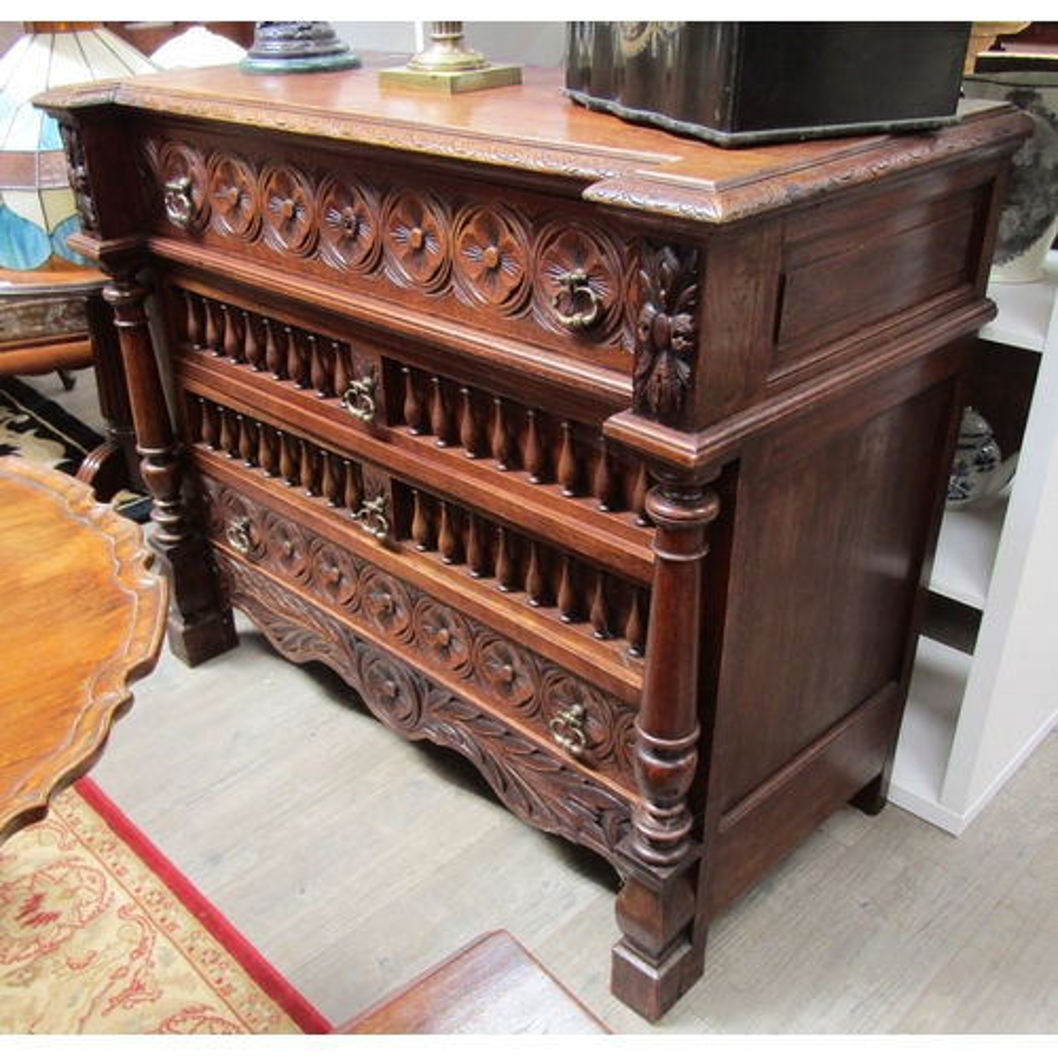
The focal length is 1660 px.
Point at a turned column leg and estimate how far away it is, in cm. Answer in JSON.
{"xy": [667, 767], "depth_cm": 204.8}
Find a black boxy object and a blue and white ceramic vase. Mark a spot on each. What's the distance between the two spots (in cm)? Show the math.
Black boxy object: pixel (769, 77), depth ≈ 180.6 cm
Blue and white ceramic vase: pixel (976, 464), depth ≈ 246.2 cm
Gap across the image ≈ 56.5 cm
Depth gap = 246.2 − 180.6 = 65.6 cm
Distance = √(gap across the image² + depth gap²) = √(56.5² + 65.6²) = 86.6 cm
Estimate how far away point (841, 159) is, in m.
1.825
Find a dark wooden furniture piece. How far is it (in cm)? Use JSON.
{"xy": [555, 436], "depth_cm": 212.0}
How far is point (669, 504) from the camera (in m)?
1.893
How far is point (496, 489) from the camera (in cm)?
219.3
